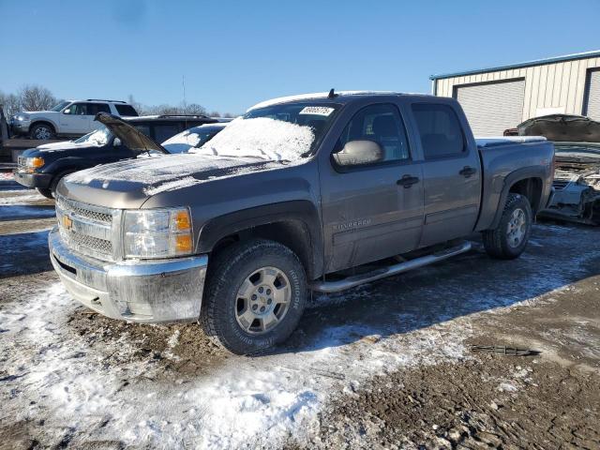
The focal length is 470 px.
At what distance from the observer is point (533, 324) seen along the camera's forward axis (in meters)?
3.98

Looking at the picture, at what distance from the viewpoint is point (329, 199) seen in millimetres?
3631

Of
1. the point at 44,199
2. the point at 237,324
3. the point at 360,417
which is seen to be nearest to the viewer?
the point at 360,417

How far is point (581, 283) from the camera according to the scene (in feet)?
16.6

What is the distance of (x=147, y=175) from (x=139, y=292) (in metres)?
0.88

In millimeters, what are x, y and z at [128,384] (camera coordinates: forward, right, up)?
(3043, -1106, -1033)

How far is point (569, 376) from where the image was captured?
3162mm

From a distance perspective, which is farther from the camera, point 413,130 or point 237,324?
point 413,130

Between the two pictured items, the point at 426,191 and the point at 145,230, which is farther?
the point at 426,191

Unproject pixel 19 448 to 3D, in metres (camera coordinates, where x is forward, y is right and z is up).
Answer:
(2.44, -1.46, -1.16)

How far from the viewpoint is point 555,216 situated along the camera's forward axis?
8.08 m

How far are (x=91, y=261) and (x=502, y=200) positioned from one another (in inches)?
170

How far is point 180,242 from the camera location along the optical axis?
117 inches

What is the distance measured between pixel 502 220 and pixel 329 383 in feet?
11.3

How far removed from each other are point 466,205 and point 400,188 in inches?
43.8

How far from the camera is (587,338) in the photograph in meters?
3.74

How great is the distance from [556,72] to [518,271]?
47.3 feet

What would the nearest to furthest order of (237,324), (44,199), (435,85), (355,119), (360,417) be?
(360,417), (237,324), (355,119), (44,199), (435,85)

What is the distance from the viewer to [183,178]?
10.5ft

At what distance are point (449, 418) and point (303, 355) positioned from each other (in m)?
1.12

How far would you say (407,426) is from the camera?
2.63 m

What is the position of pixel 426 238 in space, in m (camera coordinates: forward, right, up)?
(4.55, 1.22, -0.13)

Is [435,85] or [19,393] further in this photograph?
[435,85]
